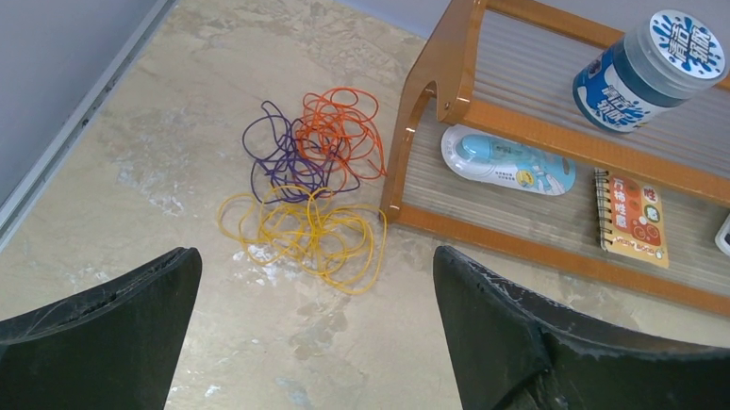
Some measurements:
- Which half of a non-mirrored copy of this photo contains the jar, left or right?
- right
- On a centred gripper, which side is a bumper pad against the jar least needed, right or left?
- left
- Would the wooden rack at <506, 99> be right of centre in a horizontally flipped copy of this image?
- no
